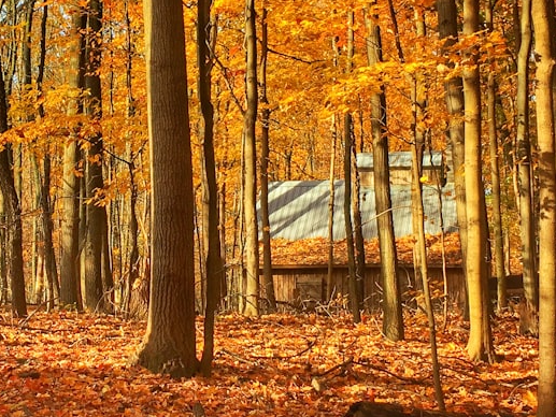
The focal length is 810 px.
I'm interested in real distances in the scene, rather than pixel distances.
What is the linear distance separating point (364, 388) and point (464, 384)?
1.34 meters

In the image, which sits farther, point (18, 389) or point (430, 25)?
point (430, 25)

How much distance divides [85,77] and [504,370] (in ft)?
30.6

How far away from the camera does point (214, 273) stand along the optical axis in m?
9.06

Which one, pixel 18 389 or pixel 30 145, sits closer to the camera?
pixel 18 389

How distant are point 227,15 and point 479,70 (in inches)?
338

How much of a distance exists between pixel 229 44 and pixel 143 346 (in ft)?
42.9

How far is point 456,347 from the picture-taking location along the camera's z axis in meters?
12.2

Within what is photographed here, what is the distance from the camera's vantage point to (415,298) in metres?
19.4

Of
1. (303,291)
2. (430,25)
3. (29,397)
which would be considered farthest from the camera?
(303,291)

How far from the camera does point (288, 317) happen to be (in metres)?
14.9

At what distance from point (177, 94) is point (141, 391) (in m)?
3.13

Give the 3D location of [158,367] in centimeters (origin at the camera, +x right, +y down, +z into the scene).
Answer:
(-129, 171, 874)

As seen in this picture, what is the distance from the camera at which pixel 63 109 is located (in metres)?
15.4

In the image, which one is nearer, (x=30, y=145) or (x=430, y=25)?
(x=30, y=145)

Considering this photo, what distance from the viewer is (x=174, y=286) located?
870 centimetres

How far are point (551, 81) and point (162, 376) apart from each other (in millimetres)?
4800

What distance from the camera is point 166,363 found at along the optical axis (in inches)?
345

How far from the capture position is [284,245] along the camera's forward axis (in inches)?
932

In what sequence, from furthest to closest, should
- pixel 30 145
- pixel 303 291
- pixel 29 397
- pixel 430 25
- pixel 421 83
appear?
pixel 303 291 → pixel 430 25 → pixel 30 145 → pixel 421 83 → pixel 29 397

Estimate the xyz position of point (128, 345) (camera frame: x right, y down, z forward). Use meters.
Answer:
(-1.95, 1.79, 10.53)

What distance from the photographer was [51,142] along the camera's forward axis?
1558 centimetres

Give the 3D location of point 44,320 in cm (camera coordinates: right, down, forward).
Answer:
(-373, 181, 1274)
